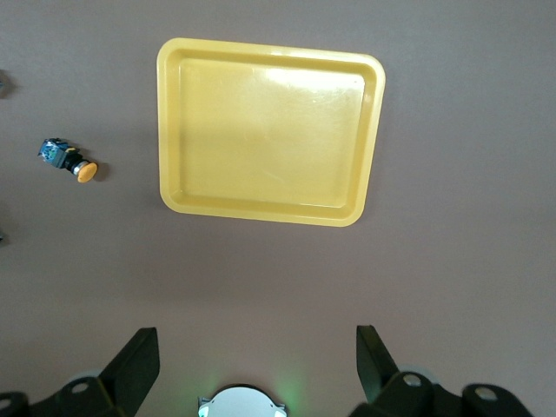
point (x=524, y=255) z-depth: 59.1 cm
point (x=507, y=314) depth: 63.0 cm
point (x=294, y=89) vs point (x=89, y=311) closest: point (x=294, y=89)
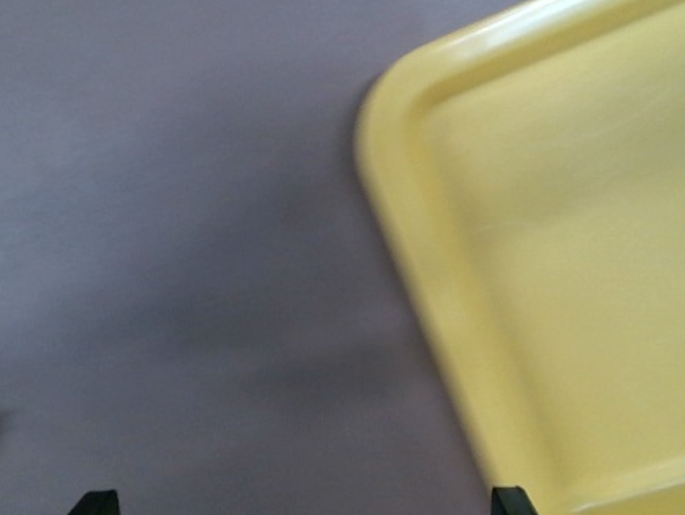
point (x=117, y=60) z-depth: 26.9 cm
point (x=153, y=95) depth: 27.3 cm
